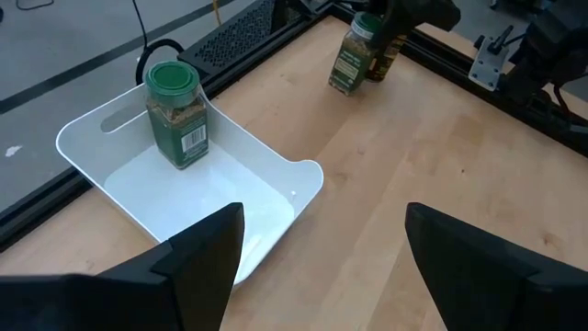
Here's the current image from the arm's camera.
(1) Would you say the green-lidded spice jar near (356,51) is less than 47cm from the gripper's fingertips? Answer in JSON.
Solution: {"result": true}
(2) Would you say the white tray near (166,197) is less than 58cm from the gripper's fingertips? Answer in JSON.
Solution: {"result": true}
